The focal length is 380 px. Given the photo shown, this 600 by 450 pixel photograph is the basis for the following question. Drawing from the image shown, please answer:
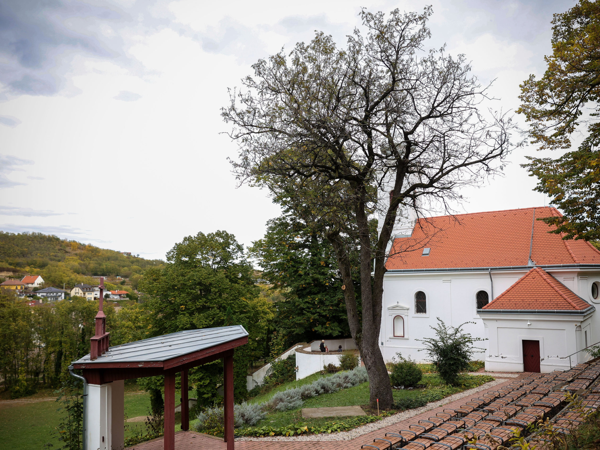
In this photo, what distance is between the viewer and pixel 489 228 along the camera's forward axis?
2613cm

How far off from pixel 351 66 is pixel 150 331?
21363 millimetres

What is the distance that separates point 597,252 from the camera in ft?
72.2

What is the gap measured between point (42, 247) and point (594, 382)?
161 feet

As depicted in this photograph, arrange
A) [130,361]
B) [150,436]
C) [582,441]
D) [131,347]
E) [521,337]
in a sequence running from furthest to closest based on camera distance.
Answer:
[521,337], [150,436], [131,347], [130,361], [582,441]

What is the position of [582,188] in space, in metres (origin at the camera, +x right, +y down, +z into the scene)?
(8.66, -1.11, 11.67)

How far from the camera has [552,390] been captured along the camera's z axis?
10.4 m

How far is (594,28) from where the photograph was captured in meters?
10.3

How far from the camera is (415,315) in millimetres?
26410

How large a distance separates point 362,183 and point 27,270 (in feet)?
147

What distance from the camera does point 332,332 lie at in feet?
97.0

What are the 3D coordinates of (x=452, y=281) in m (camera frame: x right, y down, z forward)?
(10.18, 3.73, 25.34)

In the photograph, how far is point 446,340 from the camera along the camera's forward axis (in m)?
16.1

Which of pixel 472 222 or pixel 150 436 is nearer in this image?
pixel 150 436

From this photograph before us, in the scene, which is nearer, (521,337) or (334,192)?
(334,192)

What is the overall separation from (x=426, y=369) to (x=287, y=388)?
26.0ft

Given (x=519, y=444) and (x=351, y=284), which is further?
(x=351, y=284)

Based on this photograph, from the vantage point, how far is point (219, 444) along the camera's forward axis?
8.84 meters

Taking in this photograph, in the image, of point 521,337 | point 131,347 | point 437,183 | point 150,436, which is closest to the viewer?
point 131,347

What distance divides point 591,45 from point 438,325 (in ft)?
56.5

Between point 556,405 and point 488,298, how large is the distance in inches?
659

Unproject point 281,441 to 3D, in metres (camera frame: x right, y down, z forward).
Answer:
(-0.46, 5.33, 9.41)

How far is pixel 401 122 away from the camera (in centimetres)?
1291
